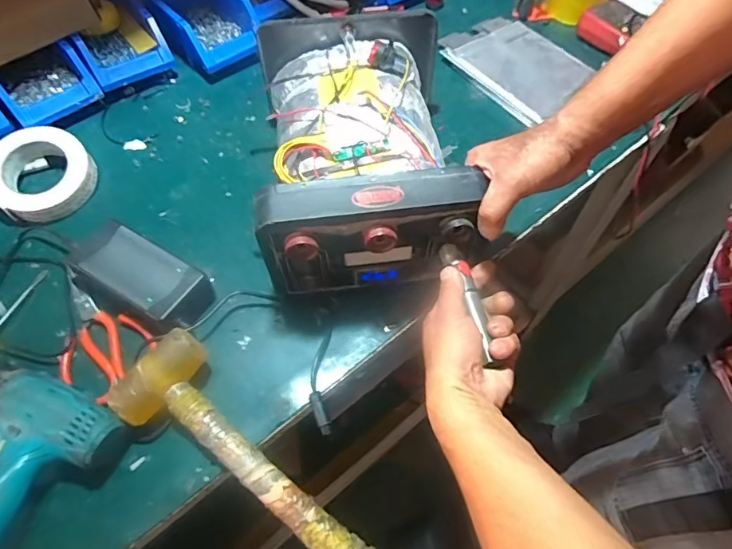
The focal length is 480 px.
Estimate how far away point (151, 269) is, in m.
0.52
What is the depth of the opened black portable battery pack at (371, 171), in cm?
55.8
